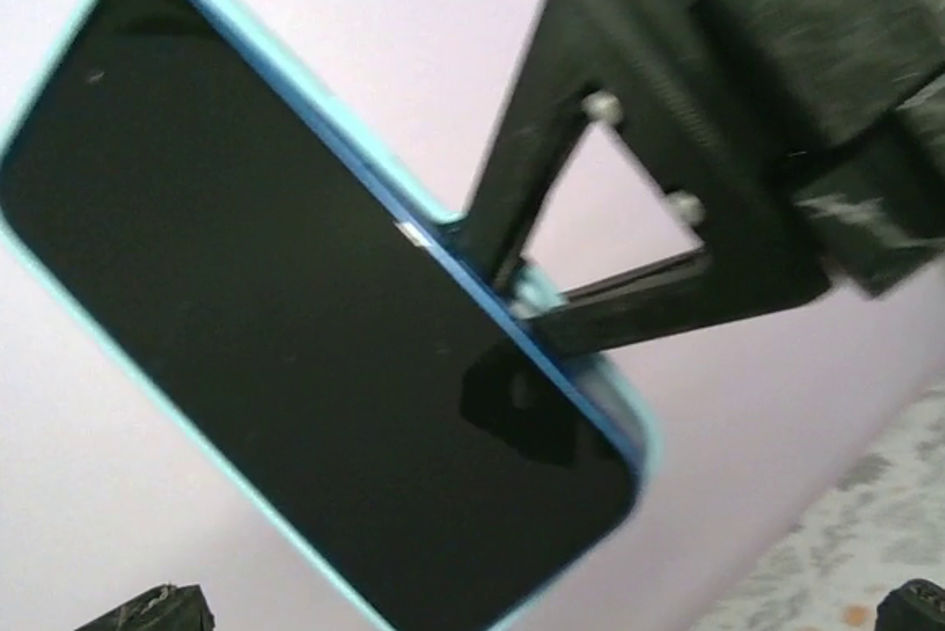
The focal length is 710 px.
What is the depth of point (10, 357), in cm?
39.1
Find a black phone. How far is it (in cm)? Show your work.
Pixel: (248, 260)
Edge pixels: (60, 54), (551, 579)
Span in pixels = sqrt((551 - 60)^2 + (579 - 54)^2) = 719 px
Real span: about 14.5 cm
Distance = focal length * real span / span in pixels = 710 * 14.5 / 719 = 14.3 cm
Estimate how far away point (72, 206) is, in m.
0.148
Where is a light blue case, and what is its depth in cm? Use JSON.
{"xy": [608, 398], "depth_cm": 13.7}
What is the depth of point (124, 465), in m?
0.417
